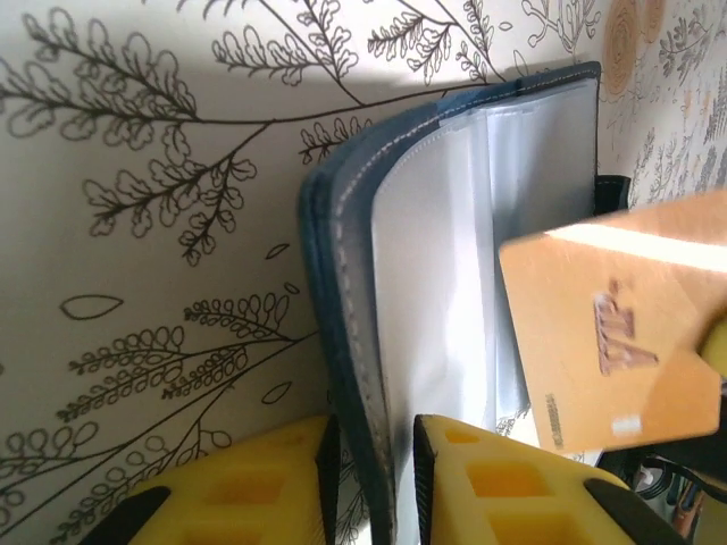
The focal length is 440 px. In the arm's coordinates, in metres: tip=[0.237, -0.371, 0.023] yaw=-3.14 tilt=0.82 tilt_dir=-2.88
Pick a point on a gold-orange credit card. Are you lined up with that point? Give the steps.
Gold-orange credit card: at (613, 342)
Going straight down, the gripper lands at: (375, 435)
Gap right in the picture ≈ 0.071 m
Gap up in the picture ≈ 0.006 m
Picture right, in the arm's axes = (cos(yaw), sin(yaw)) = (cos(-3.14), sin(-3.14)) = (-1.000, -0.002)
Picture up, in the arm's axes = (-sin(yaw), cos(yaw)) = (0.002, -1.000)
Move = gap right × picture right + gap up × picture up = 0.071 × (-1.000, -0.002) + 0.006 × (0.002, -1.000) = (-0.071, -0.006) m
New position = tip + move = (0.237, -0.371) + (-0.071, -0.006) = (0.166, -0.377) m
Distance to move = √((-0.071)² + (-0.006)²) = 0.071 m
Lined up (within 0.02 m)? 0.071 ≥ 0.02, so no
